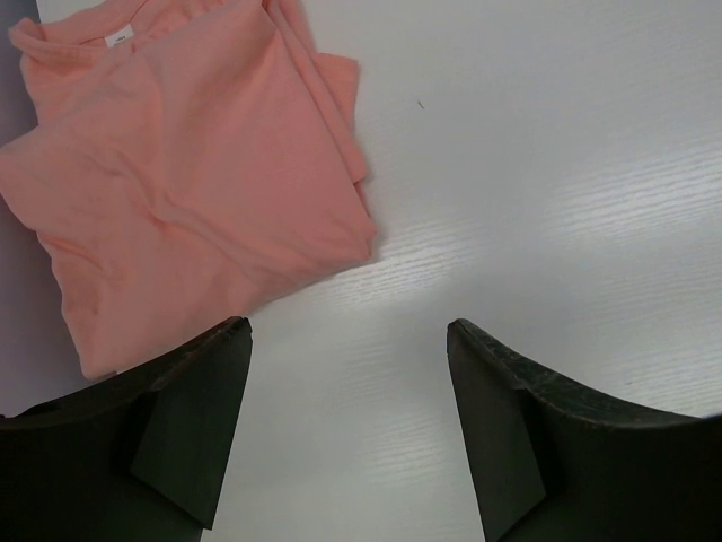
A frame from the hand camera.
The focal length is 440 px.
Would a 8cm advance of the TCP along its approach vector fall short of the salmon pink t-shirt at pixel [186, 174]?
yes
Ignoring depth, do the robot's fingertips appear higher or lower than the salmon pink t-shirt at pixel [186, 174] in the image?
In the image, the robot's fingertips appear lower than the salmon pink t-shirt at pixel [186, 174].
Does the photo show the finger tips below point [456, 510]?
No.
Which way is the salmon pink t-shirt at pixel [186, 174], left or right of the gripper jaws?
Left, I think.
